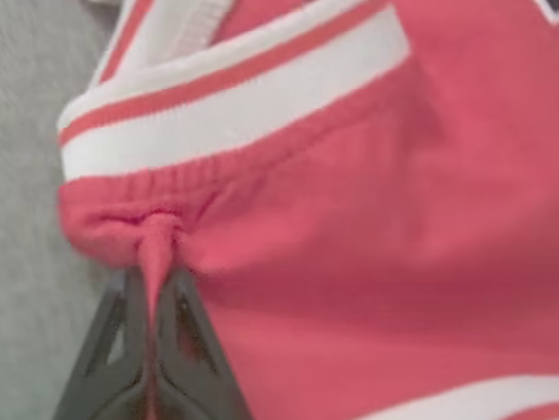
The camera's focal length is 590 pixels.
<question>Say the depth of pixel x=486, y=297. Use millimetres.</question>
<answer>around 121 millimetres</answer>
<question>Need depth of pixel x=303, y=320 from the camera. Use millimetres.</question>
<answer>around 111 millimetres</answer>
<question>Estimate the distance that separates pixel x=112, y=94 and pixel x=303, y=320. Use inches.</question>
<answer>around 2.2 inches</answer>
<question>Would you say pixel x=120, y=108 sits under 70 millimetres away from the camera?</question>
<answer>no</answer>
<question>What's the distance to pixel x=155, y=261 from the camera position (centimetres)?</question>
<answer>around 9.9 centimetres</answer>
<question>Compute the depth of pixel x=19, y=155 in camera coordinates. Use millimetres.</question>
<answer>around 122 millimetres</answer>
